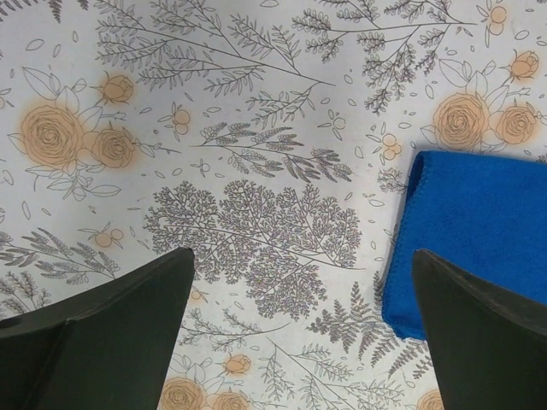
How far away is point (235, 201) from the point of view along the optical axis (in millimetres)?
267

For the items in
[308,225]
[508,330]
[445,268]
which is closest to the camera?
[508,330]

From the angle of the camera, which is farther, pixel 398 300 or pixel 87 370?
pixel 398 300

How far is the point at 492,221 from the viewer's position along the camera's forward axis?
10.12 inches

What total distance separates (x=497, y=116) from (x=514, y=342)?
0.222 metres

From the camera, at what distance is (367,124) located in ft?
0.819

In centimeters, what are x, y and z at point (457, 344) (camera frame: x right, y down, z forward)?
(5.3, 4.0, 10.1)

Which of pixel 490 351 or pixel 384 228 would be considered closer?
pixel 490 351

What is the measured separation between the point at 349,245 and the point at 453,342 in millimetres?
166

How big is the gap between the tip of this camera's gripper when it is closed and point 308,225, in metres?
0.120

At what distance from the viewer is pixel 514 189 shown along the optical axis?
0.250 m

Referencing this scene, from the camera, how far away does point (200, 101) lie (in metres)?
0.253

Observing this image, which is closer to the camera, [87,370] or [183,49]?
[87,370]

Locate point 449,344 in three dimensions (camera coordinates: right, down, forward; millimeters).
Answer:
(53, 42, 106)

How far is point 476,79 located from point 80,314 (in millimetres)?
263

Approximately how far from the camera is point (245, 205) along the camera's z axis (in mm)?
267

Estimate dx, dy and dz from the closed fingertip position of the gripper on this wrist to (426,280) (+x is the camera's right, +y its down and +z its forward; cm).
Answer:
(4.3, 0.6, -2.1)

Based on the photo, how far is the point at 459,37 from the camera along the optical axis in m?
0.235

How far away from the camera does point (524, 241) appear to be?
0.259 meters

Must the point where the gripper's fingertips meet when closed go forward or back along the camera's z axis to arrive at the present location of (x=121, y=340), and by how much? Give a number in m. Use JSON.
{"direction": "back", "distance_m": 0.052}

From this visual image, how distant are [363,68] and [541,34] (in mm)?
123

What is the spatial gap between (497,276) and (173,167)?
25.5cm

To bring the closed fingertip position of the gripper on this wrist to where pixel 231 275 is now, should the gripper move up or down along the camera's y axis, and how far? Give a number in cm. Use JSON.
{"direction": "down", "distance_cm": 3.2}

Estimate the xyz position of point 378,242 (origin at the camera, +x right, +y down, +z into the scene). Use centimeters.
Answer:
(7.8, 2.8, 26.8)

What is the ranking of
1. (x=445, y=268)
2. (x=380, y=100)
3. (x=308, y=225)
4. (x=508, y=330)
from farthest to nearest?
(x=308, y=225) → (x=380, y=100) → (x=445, y=268) → (x=508, y=330)

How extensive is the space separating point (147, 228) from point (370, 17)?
0.212 m

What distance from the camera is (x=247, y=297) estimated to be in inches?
11.13
